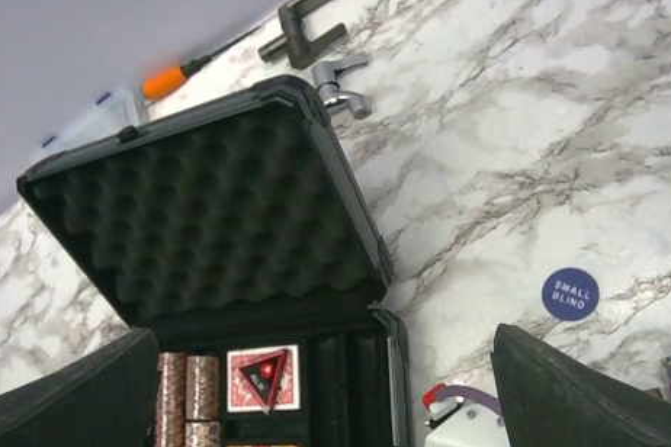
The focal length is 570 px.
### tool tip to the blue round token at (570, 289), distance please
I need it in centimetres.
41.0

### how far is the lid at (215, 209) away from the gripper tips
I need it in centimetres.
40.2

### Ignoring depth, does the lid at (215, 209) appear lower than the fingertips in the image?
no

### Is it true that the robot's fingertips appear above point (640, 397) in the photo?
yes

